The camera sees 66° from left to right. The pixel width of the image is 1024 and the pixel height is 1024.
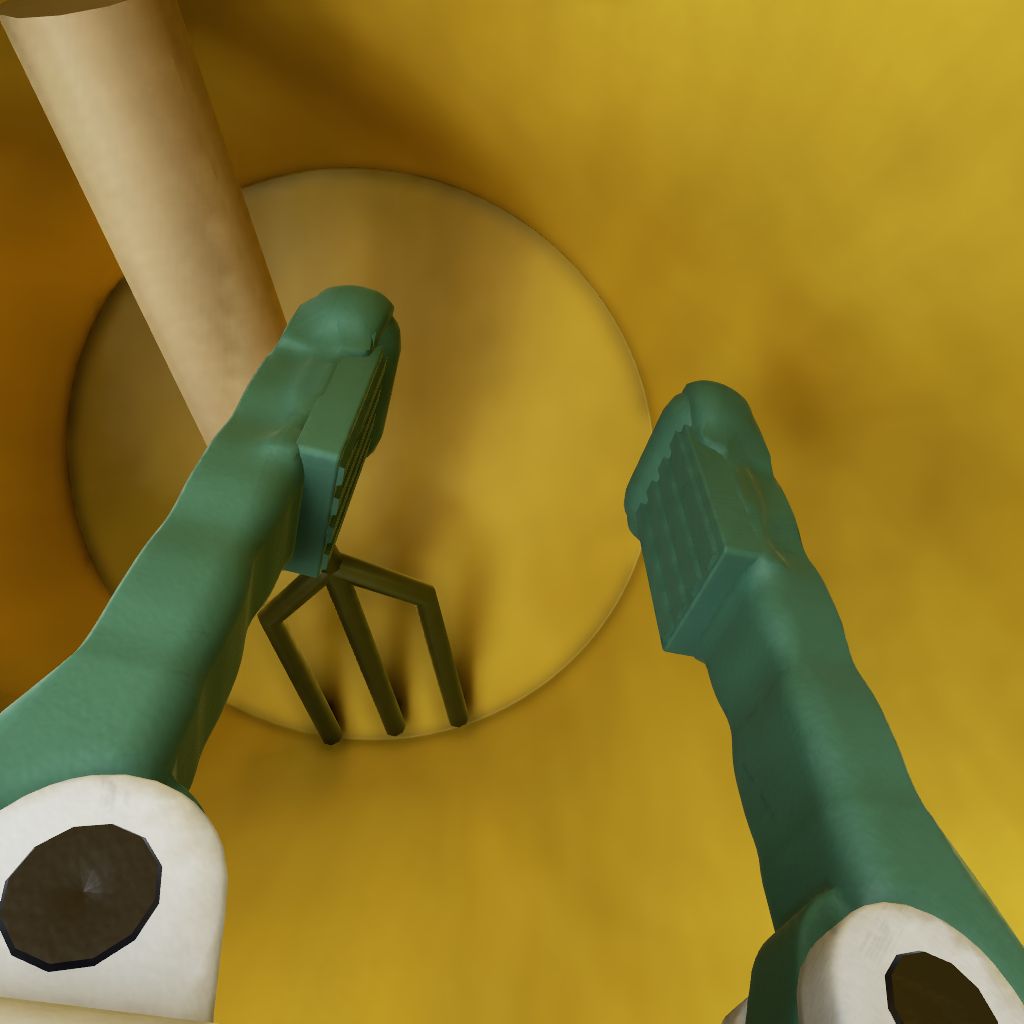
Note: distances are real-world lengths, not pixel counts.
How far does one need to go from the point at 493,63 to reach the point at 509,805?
0.682 feet

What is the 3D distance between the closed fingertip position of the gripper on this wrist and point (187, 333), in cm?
6.7

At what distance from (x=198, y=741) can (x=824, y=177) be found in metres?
0.11

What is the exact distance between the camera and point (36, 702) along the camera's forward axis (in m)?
0.06

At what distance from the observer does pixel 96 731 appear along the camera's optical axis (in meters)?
0.06

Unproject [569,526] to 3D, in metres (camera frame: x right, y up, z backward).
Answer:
(0.021, -0.005, -0.285)

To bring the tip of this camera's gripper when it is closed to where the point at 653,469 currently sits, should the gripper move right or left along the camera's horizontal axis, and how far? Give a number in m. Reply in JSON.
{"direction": "right", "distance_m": 0.022}

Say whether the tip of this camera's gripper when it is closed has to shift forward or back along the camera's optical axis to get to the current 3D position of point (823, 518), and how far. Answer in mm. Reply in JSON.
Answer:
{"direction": "forward", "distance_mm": 36}

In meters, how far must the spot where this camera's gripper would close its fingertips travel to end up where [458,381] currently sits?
0.14

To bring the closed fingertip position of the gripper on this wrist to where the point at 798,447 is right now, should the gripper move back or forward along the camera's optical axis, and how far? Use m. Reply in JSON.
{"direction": "forward", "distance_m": 0.040}

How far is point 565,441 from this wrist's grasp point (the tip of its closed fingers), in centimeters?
14.3

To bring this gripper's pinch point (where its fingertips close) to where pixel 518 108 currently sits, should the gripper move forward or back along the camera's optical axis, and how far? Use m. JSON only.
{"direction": "forward", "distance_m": 0.035}

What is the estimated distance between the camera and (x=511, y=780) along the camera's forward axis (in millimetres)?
265

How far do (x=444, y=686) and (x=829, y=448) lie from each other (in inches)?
6.40

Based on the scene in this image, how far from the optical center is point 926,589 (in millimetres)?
140

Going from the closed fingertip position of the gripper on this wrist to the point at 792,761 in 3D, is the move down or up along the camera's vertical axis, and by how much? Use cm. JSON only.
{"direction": "down", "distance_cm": 4.4}

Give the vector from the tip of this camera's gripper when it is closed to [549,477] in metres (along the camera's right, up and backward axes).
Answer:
(0.012, -0.004, -0.145)

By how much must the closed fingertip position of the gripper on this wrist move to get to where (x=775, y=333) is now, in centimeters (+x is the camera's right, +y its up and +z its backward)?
(5.3, 2.0, -2.8)

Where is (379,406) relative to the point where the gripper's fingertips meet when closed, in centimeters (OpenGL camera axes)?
(-2.3, 0.1, 0.9)

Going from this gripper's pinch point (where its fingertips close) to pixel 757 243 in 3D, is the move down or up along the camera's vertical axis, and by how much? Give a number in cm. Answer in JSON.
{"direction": "up", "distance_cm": 3.3}
